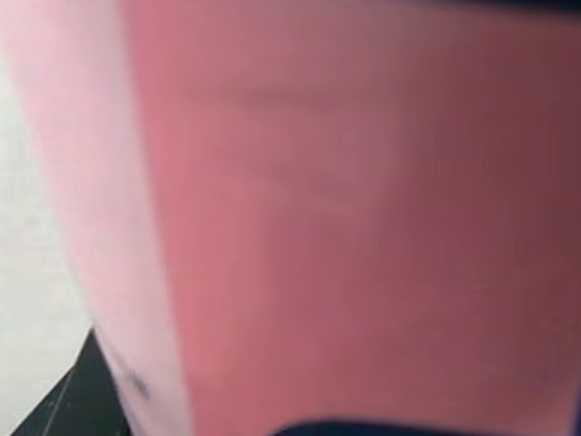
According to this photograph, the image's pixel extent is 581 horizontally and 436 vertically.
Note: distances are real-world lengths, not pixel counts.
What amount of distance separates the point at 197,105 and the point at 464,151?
16 millimetres

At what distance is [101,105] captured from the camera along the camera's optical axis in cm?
5.0

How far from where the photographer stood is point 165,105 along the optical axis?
0.154ft

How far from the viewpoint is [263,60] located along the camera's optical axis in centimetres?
4.3

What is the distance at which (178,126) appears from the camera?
47 millimetres

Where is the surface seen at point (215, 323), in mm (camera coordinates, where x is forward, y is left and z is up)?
(53, 5, -7)

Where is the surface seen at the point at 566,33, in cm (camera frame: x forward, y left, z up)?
(3.9, -1.5, 1.0)

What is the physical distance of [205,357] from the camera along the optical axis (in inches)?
2.17

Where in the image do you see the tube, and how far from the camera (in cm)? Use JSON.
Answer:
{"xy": [506, 245], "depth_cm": 4.5}

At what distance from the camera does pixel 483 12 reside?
0.129 ft

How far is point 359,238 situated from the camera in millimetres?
46

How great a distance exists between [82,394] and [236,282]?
27 mm

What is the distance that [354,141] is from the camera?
0.143ft
